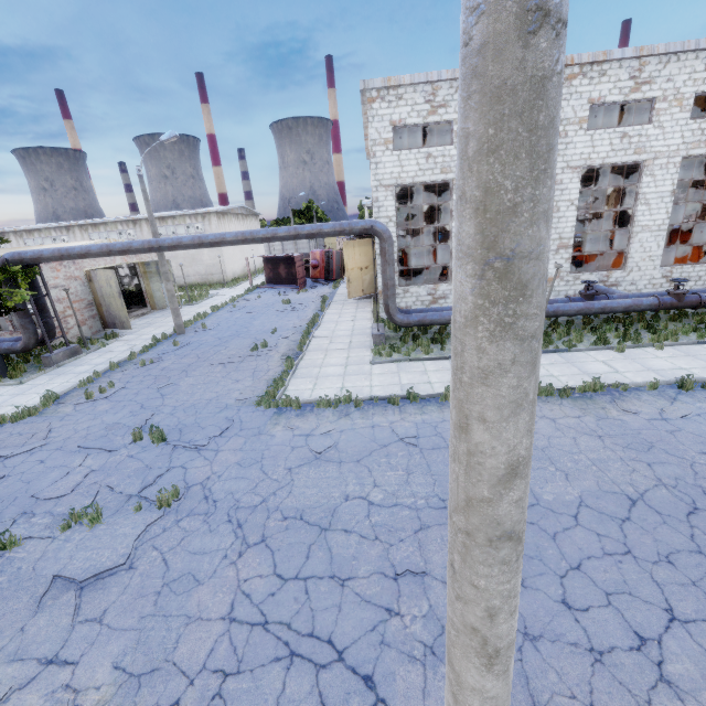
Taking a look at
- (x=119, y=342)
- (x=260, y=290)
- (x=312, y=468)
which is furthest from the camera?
(x=260, y=290)

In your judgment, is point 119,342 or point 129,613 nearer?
point 129,613

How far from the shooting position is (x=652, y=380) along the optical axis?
1076cm

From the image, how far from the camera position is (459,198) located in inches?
55.2

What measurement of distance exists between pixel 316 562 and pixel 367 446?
130 inches

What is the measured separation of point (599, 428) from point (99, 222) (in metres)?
48.7

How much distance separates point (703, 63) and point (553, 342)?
14.3m

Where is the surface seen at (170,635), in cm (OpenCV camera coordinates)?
(-256, 397, 495)

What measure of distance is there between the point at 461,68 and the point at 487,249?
649 millimetres

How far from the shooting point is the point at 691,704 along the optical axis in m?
3.83

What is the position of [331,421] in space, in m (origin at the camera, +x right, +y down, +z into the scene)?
(-0.61, 1.96, 10.04)

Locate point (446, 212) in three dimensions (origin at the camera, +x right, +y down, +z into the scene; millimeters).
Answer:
(20366, -30729, 77125)

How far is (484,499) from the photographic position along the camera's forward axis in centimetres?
170

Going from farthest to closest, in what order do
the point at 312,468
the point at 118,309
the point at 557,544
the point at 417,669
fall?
the point at 118,309, the point at 312,468, the point at 557,544, the point at 417,669

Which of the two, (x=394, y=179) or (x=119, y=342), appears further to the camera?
(x=119, y=342)

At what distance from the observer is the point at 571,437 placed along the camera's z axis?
27.7 ft

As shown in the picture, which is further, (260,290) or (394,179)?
(260,290)

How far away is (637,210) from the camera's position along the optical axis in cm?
1755

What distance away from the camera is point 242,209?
47250mm

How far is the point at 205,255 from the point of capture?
40281mm

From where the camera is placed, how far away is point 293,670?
14.6ft

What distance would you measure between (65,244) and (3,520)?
73.8ft

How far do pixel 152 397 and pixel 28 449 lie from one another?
11.6 feet
